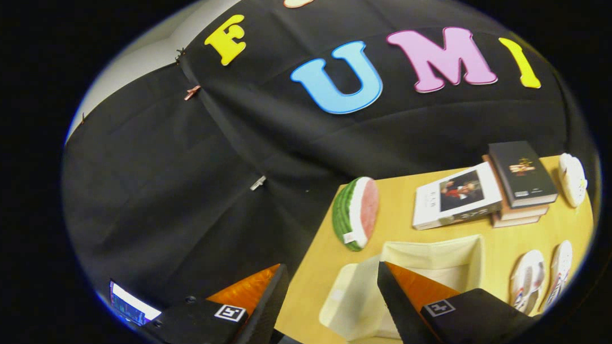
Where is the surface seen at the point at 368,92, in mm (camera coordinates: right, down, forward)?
(219, -349, 607)

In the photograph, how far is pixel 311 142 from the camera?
0.840 metres

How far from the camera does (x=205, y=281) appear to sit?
64.6cm

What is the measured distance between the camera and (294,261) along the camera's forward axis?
0.960 m

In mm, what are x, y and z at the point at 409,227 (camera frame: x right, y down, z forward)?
(323, 195, 490)

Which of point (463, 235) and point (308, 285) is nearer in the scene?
point (463, 235)

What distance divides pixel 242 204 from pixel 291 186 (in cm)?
29.4

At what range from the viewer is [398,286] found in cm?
8.5

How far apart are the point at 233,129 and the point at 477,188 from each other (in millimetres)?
1065

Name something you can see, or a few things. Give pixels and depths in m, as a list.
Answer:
- watermelon-slice toy [356, 212]: 0.519 m
- white book [456, 196]: 0.383 m
- wooden table [395, 207]: 0.602 m
- cream fabric storage box [446, 252]: 0.243 m

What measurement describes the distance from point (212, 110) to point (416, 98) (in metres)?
0.962

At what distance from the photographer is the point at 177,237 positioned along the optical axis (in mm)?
658

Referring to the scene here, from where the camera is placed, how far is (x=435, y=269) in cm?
28.9

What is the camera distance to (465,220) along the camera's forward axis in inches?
14.55

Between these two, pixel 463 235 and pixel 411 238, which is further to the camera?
pixel 411 238

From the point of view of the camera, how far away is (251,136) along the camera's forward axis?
922mm

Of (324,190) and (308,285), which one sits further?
(324,190)

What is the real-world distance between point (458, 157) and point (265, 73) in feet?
3.036
